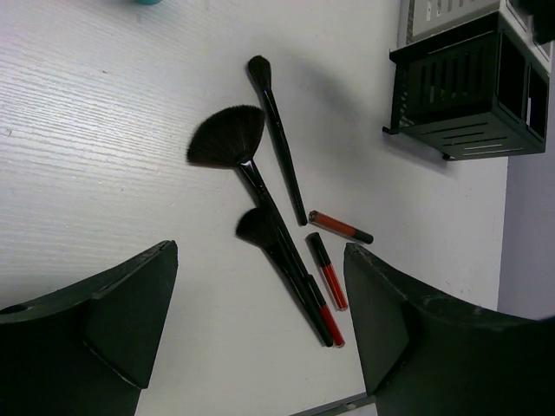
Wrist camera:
I need to know: is the surface at 471,141 over 69 cm from the camera? (Y/N) N
I need to know: is the surface at 37,387 over 10 cm from the camera? (Y/N) N
I need to know: is the surface at 550,209 over 100 cm from the camera? (Y/N) N
I need to know: is the surface at 498,332 over 2 cm from the camera? (Y/N) Y
I need to know: is the surface at 42,17 over 10 cm from the camera? (Y/N) Y
